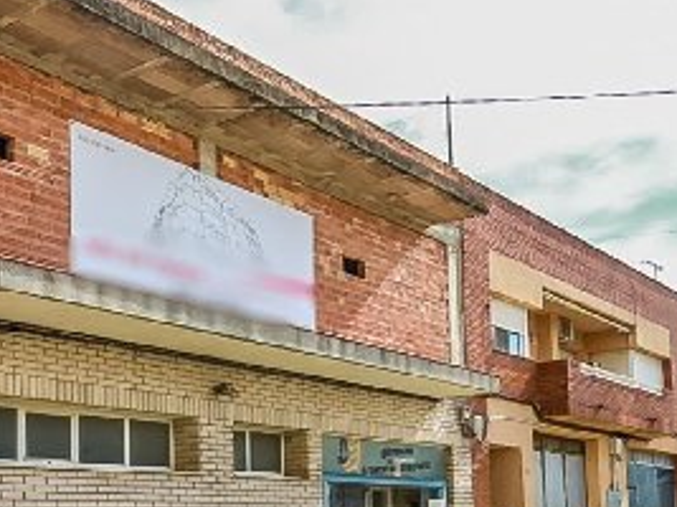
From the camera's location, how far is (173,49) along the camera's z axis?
46.4 ft

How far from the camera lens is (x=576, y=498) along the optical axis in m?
26.6

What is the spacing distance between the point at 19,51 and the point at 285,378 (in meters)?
5.65

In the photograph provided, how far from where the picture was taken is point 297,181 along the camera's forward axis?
18093 mm

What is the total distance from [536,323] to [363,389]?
28.3 ft

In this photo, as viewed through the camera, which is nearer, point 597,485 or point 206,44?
point 206,44

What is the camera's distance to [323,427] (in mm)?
17784

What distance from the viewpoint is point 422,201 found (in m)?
20.3

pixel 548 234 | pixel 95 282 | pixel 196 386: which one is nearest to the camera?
pixel 95 282

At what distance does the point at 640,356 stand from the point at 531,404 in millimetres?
7303

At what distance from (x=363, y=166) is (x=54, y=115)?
5455 mm

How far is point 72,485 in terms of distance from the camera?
13.5m

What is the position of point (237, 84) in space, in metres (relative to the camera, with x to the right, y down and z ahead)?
(-1.10, -1.83, 15.32)

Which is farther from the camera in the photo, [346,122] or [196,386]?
[346,122]

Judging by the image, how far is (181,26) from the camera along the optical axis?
53.2 ft

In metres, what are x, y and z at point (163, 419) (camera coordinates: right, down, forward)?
(-1.89, 1.79, 15.31)

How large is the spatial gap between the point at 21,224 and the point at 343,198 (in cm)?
674

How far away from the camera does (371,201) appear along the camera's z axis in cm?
1967

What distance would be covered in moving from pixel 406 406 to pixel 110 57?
313 inches

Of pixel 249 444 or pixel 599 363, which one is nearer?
pixel 249 444

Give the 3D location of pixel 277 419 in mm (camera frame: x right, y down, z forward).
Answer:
(-726, 1977, 16901)

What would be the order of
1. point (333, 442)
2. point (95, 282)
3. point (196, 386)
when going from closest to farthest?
point (95, 282), point (196, 386), point (333, 442)

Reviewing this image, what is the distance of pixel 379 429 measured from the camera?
19123 millimetres
